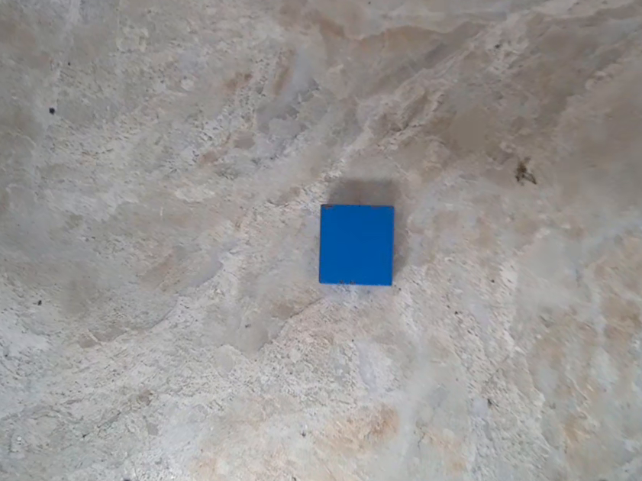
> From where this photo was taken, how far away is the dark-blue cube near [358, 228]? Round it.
Along the camera's viewing axis, the dark-blue cube near [358, 228] is 21 cm out.
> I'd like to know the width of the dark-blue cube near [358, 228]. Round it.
To fit around the dark-blue cube near [358, 228], the fingers should spread 3 cm.
